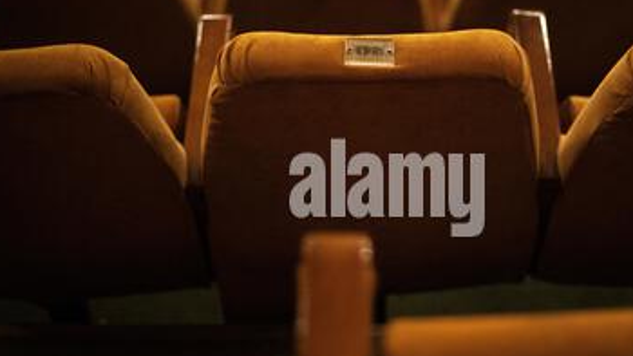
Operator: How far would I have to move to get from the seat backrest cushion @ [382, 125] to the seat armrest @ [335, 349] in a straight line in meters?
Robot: About 0.59 m.
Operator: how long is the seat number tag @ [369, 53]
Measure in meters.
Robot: About 0.07 m.
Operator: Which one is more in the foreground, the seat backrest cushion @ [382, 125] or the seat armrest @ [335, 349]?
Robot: The seat armrest.
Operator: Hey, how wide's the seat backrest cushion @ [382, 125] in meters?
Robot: About 0.48 m.
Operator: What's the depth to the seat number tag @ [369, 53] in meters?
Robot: About 1.49 m.
